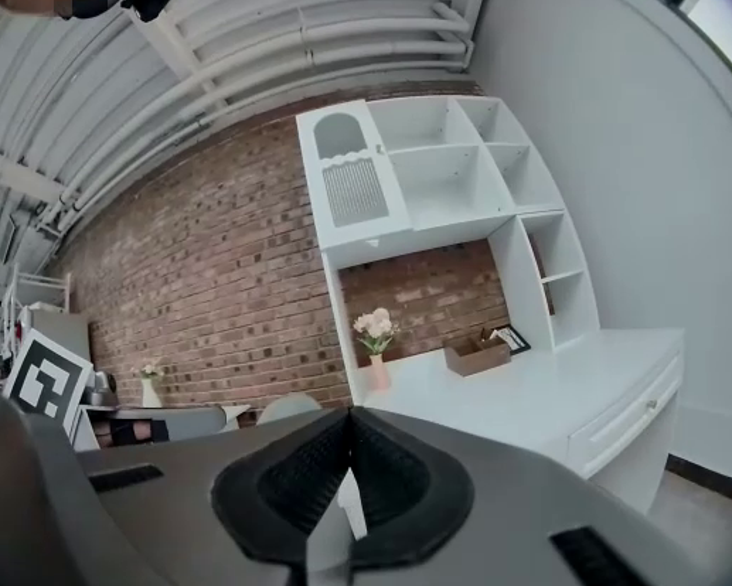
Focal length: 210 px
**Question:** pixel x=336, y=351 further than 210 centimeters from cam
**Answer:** Nope.

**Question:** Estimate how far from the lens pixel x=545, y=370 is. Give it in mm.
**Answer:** 506 millimeters.

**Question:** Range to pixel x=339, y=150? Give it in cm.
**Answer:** 71.2 centimeters.

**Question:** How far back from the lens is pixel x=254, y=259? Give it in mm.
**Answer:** 991 millimeters.

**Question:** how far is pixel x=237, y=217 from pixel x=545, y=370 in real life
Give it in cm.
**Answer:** 148.6 centimeters.

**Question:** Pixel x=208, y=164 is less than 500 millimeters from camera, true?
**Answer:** Nope.

